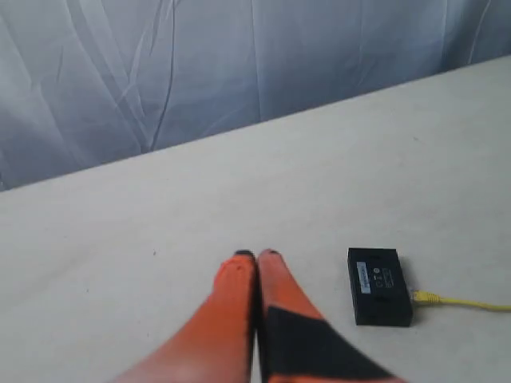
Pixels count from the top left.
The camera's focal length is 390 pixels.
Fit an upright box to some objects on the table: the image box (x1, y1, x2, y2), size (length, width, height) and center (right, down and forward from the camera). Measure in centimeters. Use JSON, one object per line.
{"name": "black electronic box", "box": [348, 248, 413, 326], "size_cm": [8.0, 5.5, 3.4], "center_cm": [12.7, 10.4, 42.6]}

